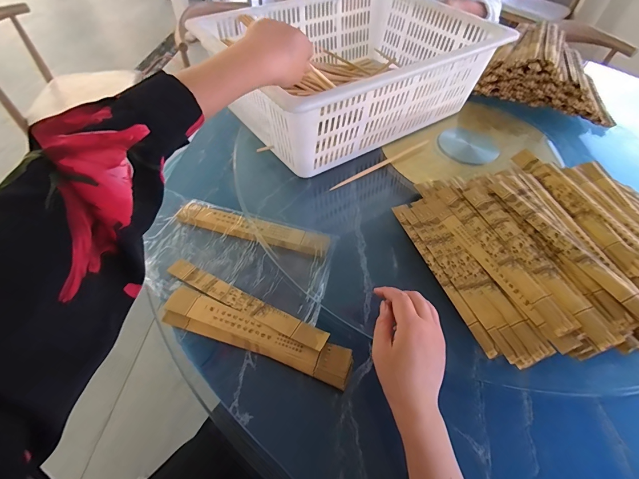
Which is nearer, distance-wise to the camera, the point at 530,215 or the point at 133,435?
the point at 530,215

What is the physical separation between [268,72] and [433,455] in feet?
1.413

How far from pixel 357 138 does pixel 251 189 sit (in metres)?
0.211

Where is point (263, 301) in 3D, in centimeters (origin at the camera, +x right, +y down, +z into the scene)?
(-8.0, 8.9, 46.2)

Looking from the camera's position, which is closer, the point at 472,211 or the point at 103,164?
the point at 103,164

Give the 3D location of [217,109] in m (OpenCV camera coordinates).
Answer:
(-0.109, -0.139, 0.350)

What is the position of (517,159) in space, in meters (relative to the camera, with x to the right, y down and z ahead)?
(0.331, -0.134, 0.546)

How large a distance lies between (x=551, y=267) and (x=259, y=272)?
0.391 m

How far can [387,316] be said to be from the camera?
0.378 m

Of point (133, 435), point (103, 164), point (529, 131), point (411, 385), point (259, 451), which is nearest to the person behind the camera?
point (103, 164)

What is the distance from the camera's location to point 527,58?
689 millimetres

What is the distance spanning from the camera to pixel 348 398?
0.399 metres

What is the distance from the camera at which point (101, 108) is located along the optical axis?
0.293 meters

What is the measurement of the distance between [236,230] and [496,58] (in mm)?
700

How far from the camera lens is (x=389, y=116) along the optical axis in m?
0.579

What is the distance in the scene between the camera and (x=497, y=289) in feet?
1.380

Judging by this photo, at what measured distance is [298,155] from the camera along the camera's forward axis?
524 millimetres

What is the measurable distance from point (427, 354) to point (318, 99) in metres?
0.349

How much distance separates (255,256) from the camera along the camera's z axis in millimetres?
516

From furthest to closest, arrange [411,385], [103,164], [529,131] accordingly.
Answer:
[529,131] → [411,385] → [103,164]

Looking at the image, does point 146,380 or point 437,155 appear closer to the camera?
point 437,155

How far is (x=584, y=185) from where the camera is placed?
479 mm

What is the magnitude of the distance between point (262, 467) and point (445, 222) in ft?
1.314
